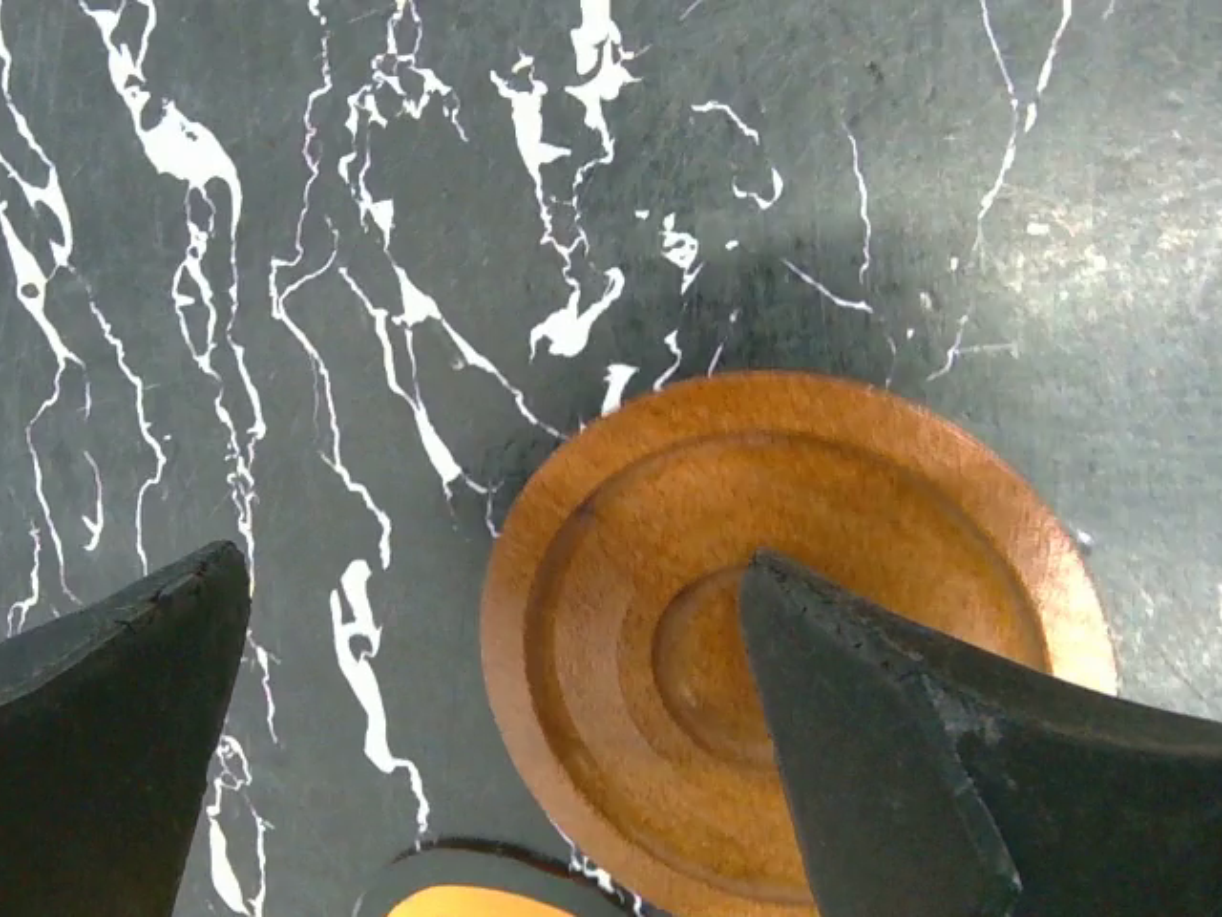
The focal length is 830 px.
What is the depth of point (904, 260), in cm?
13.9
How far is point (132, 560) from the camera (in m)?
0.22
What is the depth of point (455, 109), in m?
0.17
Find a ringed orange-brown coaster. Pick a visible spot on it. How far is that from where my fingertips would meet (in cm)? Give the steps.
Where the fingertips would meet: at (491, 565), depth ≈ 14.9 cm
Ringed orange-brown coaster: at (791, 463), depth ≈ 14.5 cm
Ahead = object depth - fingertip depth = 14.5 - 14.9 = -0.4 cm
Right of the fingertips ≈ 5.3 cm
Down from the fingertips ≈ -1.8 cm
Total distance = √(ahead² + right² + down²) = √((-0.4)² + 5.3² + (-1.8)²) = 5.6 cm
